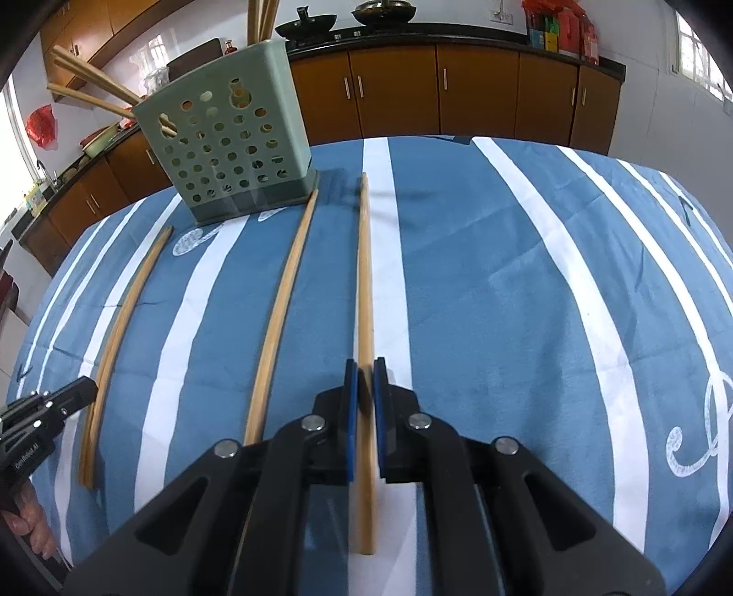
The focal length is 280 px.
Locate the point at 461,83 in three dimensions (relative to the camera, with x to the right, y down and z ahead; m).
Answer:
(0.437, -0.982, 0.950)

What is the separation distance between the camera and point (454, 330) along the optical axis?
138 millimetres

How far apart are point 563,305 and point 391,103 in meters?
1.28

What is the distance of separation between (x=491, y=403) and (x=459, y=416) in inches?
0.65

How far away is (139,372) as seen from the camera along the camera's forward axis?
0.476 ft

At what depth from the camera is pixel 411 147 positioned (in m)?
0.28

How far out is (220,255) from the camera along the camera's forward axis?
0.20 meters

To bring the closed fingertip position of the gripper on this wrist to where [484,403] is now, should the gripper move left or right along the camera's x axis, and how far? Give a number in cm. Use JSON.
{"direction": "right", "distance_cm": 5.3}

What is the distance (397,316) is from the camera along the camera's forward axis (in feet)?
0.49

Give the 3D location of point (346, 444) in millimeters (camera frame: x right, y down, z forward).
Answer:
(-5, 39, 68)

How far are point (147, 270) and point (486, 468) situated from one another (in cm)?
29.3

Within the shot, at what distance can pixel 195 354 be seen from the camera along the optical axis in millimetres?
149

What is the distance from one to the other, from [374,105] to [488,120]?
1.860 ft

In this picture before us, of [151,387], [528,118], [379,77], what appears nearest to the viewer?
[151,387]

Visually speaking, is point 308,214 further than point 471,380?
Yes

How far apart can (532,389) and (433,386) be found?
0.05m

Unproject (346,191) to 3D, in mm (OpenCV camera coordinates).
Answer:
(-17, -93, 231)

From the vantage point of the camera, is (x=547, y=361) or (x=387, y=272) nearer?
(x=547, y=361)

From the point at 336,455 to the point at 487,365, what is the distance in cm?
8.9

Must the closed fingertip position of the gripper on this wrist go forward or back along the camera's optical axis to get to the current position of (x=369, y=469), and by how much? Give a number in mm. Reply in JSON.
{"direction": "back", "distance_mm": 27}

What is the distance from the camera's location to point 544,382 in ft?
0.37

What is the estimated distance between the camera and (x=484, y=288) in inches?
5.96

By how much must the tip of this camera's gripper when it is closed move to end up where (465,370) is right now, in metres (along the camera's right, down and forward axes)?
(0.046, -0.003, -0.005)

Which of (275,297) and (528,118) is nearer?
(275,297)

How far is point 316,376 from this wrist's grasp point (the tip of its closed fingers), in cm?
2.5

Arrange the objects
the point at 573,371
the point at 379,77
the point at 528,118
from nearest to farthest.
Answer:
the point at 573,371, the point at 379,77, the point at 528,118

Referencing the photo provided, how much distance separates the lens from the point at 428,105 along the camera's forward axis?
1.05 meters
